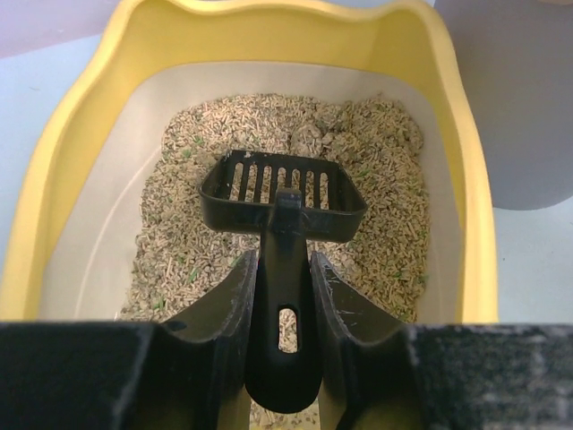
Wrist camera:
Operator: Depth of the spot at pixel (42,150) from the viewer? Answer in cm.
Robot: 18.8 centimetres
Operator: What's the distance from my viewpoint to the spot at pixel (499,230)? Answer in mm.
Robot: 319 millimetres
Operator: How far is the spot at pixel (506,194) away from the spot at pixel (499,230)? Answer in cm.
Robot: 3.4 centimetres
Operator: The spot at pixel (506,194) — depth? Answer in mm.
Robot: 310 millimetres
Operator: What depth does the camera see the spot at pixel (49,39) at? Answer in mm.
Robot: 458 millimetres
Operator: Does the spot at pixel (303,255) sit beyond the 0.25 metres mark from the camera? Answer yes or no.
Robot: no
